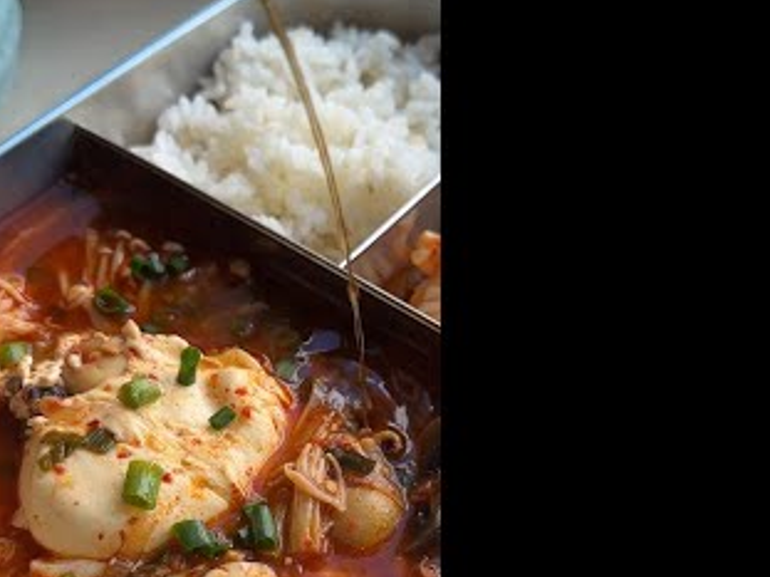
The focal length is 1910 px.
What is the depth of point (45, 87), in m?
0.60
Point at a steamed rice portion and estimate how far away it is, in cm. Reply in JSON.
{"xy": [281, 142], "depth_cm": 54.3}
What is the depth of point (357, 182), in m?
0.54
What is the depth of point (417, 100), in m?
0.57
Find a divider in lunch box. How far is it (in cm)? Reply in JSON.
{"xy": [258, 251], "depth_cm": 48.5}
